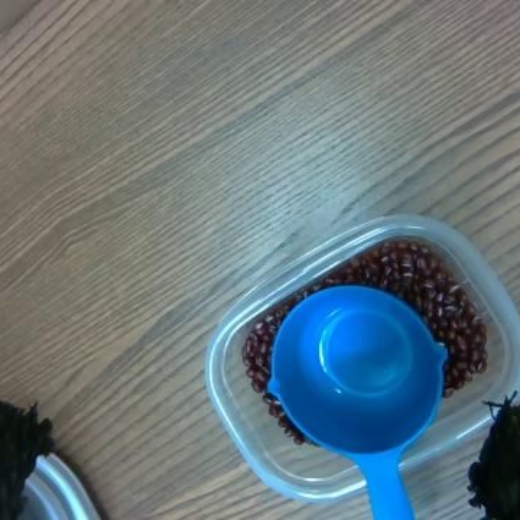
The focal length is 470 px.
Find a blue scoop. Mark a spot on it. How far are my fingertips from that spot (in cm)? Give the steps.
Where the fingertips would meet: pixel (263, 429), depth ≈ 9.5 cm
Blue scoop: pixel (360, 356), depth ≈ 27.1 cm
Forward = object depth − fingertip depth = 27.1 − 9.5 = 17.6 cm
Right of the fingertips ≈ 5.6 cm
Down from the fingertips ≈ 2.2 cm
Distance = √(forward² + right² + down²) = √(17.6² + 5.6² + 2.2²) = 18.6 cm
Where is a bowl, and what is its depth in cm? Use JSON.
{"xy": [305, 471], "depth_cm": 25.8}
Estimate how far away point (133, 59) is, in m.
0.340
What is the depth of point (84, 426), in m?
0.353
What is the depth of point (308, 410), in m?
0.255
